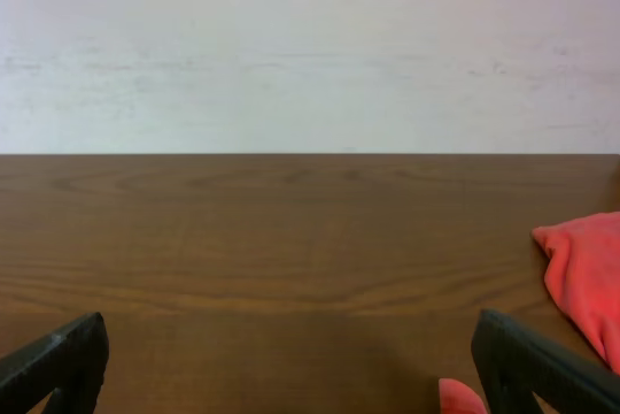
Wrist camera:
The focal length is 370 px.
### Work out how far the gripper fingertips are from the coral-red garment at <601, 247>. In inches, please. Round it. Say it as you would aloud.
Seventeen inches

